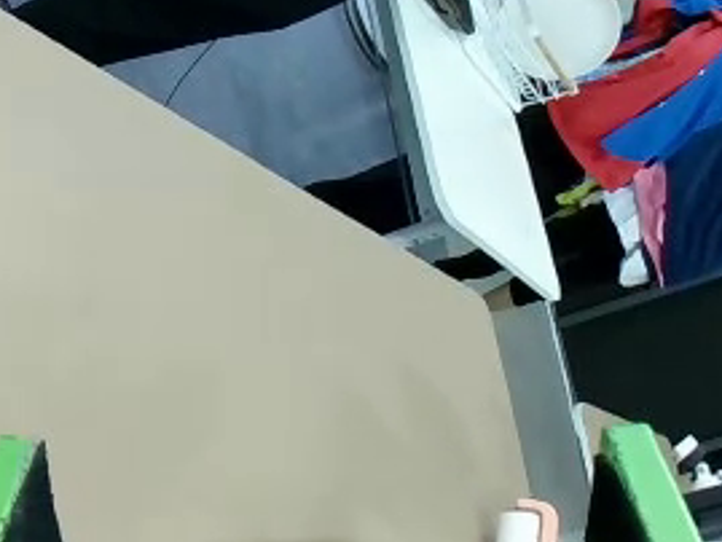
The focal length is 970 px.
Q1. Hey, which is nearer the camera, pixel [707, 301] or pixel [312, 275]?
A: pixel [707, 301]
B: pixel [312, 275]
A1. B

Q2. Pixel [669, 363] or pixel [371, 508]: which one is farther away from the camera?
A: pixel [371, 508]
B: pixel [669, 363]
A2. B

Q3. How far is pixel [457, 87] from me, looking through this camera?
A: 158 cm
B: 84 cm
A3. A

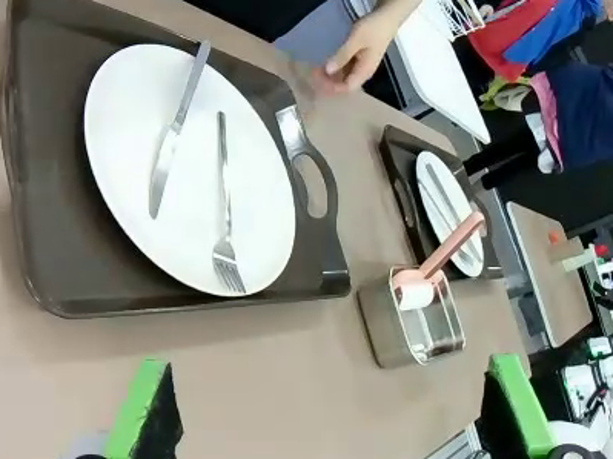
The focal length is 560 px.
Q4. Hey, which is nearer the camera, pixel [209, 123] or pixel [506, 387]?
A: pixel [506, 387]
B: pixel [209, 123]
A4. A

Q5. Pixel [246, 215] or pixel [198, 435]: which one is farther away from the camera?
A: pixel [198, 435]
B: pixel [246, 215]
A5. B

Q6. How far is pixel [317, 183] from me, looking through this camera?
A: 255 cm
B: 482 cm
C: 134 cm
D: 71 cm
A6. D

